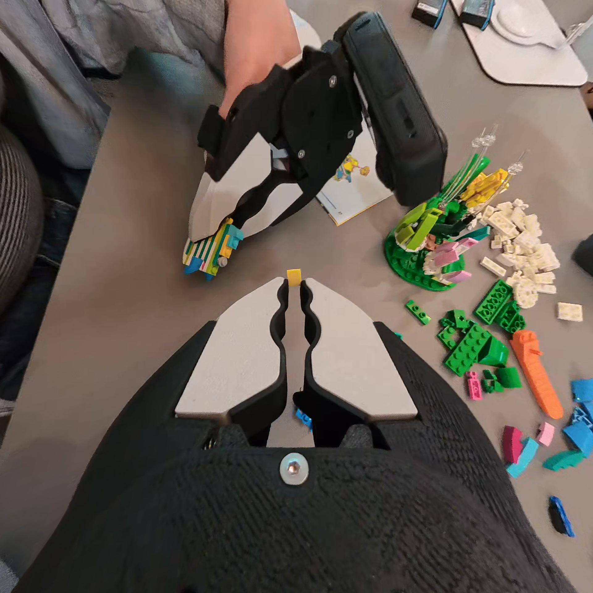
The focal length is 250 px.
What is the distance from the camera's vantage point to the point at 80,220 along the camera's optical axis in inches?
8.20

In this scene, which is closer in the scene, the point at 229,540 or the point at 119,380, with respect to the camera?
the point at 229,540

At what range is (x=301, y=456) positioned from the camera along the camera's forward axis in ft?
0.171

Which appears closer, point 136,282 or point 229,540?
point 229,540

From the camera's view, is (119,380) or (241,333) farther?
(119,380)

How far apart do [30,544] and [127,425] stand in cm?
18.6

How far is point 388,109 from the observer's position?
0.410 feet

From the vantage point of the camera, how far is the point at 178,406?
0.065 metres

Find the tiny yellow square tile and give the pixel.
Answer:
(294,276)

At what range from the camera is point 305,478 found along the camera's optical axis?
5.0 centimetres

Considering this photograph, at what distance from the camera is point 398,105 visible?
12.3 cm

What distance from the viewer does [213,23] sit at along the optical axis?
16.8 centimetres

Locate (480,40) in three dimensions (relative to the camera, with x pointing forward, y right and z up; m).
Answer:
(0.347, 0.257, 0.356)

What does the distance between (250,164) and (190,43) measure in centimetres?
12.0

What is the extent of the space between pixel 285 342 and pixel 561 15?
0.679 metres

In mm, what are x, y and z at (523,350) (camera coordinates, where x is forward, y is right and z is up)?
(215, 197, -47)

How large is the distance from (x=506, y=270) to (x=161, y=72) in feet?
1.351

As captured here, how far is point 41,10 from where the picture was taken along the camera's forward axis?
20.1 cm
